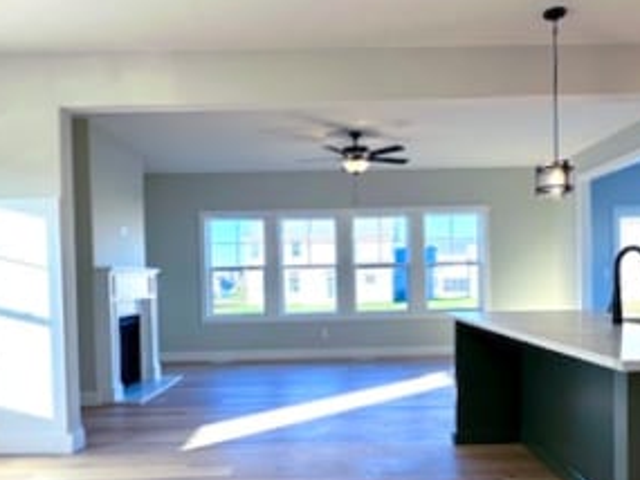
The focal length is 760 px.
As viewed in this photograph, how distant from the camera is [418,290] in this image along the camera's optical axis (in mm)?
11130

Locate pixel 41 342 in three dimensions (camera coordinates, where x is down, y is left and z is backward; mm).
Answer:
(706, 1889, -5148)

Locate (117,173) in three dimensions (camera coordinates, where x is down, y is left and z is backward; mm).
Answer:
(-685, 2184, -8431)

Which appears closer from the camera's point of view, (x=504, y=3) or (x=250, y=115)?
(x=504, y=3)

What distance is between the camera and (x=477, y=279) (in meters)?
11.1

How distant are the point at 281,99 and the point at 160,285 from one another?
6.40 metres

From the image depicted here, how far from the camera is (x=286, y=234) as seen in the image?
36.8ft

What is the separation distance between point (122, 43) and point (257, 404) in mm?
3409

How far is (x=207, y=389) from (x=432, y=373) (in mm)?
2677

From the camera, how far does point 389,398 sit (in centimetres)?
716

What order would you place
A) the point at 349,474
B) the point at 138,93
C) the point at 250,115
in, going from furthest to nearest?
the point at 250,115 → the point at 138,93 → the point at 349,474

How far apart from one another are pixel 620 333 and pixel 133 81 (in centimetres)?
364

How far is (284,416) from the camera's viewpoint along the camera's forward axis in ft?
20.7

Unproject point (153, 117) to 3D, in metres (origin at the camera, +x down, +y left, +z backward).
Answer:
(-1.08, 1.50, -7.11)

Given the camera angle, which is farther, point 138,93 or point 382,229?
point 382,229

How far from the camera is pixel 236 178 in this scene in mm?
11175

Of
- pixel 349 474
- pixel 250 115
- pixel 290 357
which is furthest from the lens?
pixel 290 357

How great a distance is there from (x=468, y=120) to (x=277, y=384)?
11.3ft

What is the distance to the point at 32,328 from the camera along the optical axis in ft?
16.9

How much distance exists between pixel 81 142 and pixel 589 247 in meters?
5.75

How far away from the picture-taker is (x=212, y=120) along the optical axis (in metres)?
7.34

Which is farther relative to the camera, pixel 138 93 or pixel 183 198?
pixel 183 198

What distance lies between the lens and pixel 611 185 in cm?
1132
